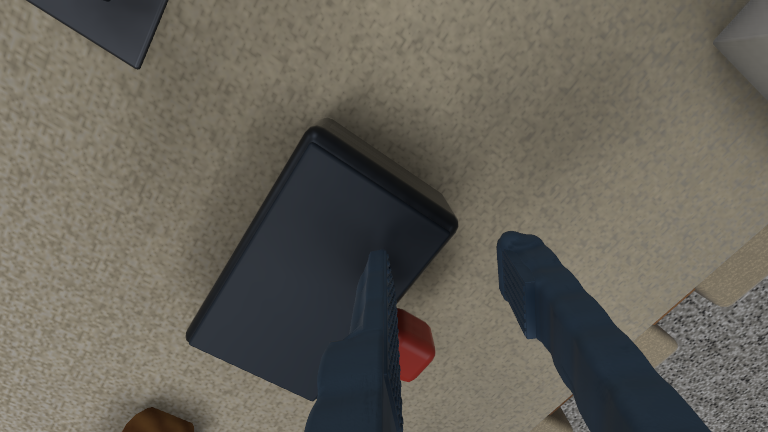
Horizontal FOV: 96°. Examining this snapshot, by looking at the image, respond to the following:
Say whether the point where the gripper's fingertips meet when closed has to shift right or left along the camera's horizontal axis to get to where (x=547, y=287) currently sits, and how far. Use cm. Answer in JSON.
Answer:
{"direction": "right", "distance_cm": 6.1}

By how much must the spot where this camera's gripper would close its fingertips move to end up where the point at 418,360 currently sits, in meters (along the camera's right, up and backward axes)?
(0.017, -0.056, -0.016)

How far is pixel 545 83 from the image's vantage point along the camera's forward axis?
0.231m

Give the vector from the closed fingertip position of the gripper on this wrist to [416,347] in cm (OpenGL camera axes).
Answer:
(1.5, -4.7, -1.3)

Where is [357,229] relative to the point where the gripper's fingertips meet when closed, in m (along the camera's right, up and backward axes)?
(-0.021, 0.026, -0.003)

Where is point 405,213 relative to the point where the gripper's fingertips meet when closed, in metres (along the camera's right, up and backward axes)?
(0.007, 0.036, 0.000)

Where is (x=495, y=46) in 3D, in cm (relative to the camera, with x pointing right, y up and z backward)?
(7.2, 10.9, -22.2)

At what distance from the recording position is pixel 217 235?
0.265 metres

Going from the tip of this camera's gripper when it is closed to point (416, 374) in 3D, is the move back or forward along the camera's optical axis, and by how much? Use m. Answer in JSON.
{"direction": "forward", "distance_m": 0.021}

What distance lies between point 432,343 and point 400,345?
0.078ft

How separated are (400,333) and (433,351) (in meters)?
0.026

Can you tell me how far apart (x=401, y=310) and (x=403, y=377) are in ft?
0.136

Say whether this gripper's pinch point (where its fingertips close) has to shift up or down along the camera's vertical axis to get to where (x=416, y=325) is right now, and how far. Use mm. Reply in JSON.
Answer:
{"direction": "down", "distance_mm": 38}

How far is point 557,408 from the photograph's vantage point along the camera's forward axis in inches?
13.92

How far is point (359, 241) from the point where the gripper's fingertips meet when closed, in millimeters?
28

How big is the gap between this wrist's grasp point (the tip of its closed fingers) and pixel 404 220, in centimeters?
3.3

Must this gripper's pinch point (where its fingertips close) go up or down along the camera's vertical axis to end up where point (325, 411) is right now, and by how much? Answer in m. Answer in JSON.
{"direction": "down", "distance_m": 0.022}

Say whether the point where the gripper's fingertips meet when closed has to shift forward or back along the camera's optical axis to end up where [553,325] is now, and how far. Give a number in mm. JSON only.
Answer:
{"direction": "back", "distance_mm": 68}

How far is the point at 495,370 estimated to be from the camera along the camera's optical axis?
32.0 centimetres

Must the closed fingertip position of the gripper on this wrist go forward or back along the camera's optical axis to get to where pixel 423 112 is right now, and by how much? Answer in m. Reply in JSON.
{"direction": "forward", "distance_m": 0.035}
